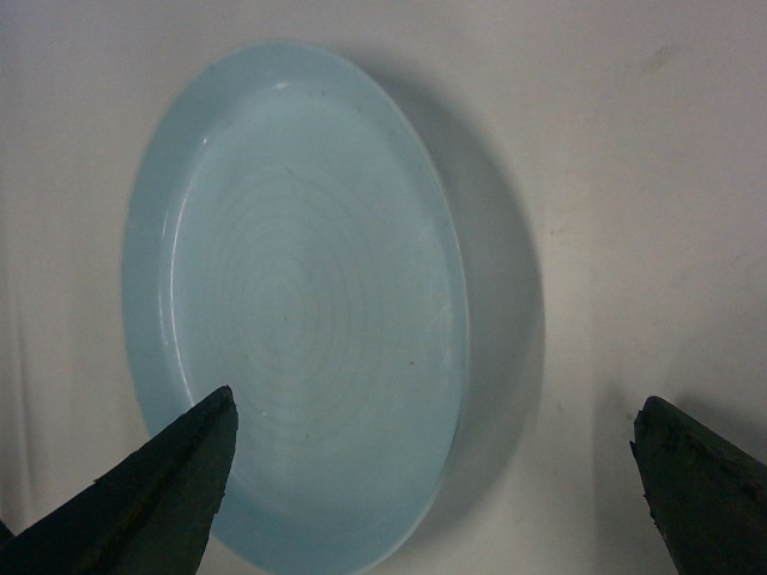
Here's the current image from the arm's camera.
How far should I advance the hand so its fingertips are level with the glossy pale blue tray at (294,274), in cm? 7.6 centimeters.
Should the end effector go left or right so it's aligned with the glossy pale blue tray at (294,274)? Left.
